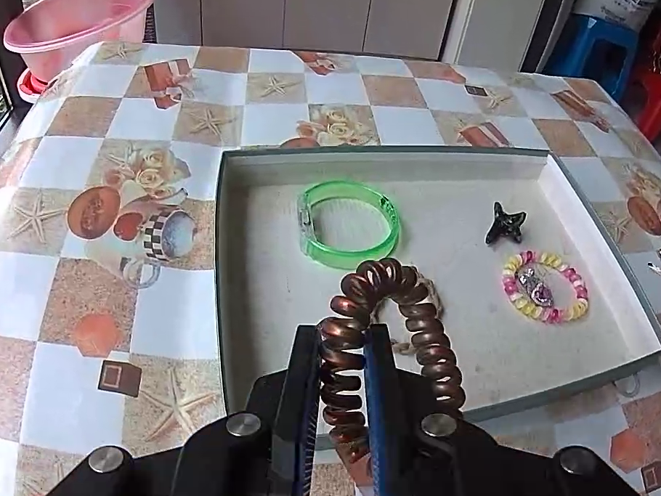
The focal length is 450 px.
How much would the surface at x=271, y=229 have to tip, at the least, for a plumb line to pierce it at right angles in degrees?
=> 1
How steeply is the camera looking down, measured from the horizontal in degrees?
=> 51
